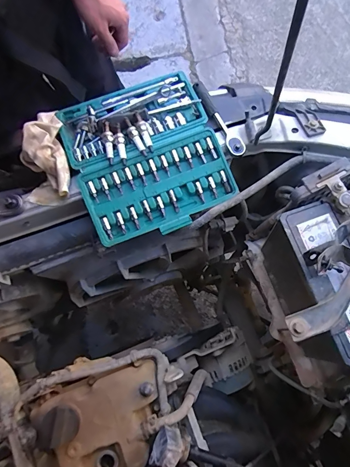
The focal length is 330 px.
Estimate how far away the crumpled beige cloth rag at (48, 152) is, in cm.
52.0
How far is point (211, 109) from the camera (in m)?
0.547
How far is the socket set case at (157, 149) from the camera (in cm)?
53.8
